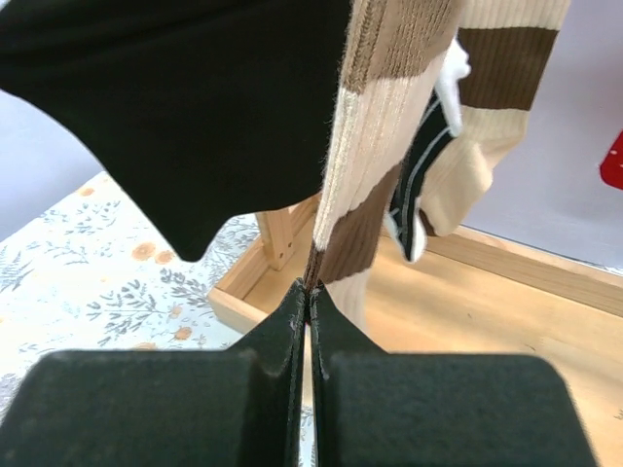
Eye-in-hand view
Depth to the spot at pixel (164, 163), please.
That's 26.7 cm.
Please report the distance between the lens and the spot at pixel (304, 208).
Roughly 56.6 cm.
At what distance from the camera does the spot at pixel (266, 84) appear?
The spot at pixel (266, 84) sits about 27.5 cm away.
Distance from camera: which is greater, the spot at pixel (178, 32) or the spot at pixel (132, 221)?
The spot at pixel (132, 221) is farther.
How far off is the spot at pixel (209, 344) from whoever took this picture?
About 46.7 cm.
